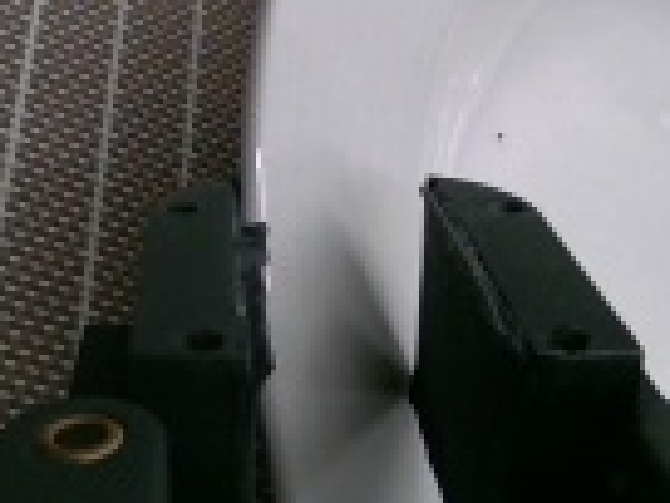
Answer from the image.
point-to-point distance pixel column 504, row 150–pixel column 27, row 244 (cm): 7.8
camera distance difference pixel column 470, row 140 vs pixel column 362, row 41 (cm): 5.7
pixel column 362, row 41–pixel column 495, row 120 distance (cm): 6.7
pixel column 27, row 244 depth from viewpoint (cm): 13.2
